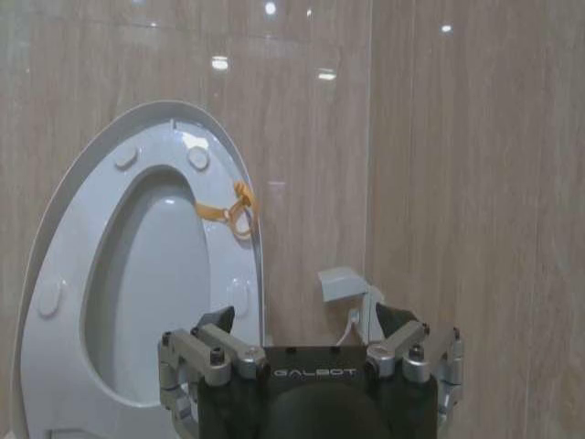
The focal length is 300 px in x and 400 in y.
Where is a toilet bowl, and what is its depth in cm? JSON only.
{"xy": [129, 267], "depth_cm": 54.2}
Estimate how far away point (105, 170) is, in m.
0.531
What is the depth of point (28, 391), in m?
0.449
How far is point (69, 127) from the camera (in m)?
0.766
